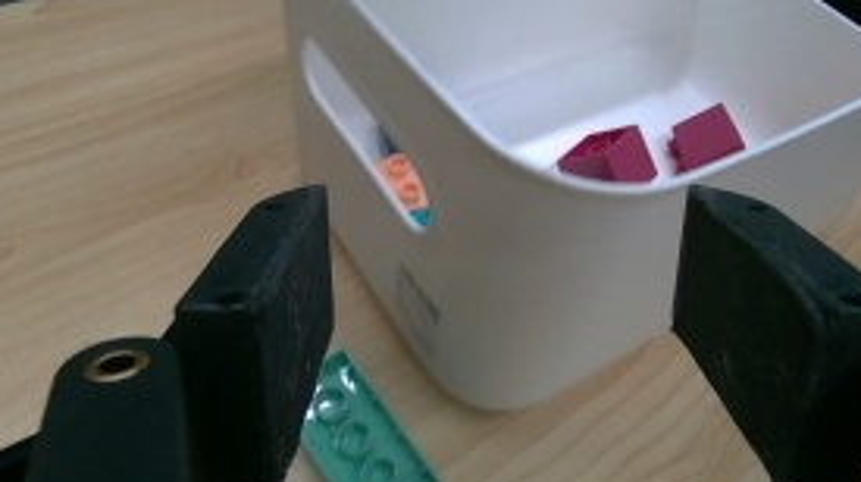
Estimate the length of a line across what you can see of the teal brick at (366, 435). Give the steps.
Actual span ≈ 3.2 cm
Opposite edges: (319, 470), (393, 417)
Span in pixels = sqrt((393 - 319)^2 + (470 - 417)^2) = 91 px
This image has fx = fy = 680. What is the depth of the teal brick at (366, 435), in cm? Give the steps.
Distance = focal length * actual span / span in pixels = 680 * 3.2 / 91 = 23.9 cm
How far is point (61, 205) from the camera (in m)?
0.306
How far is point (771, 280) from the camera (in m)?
0.078
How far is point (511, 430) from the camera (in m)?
0.266
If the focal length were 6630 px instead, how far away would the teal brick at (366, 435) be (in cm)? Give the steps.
Distance = focal length * actual span / span in pixels = 6630 * 3.2 / 91 = 233.1 cm
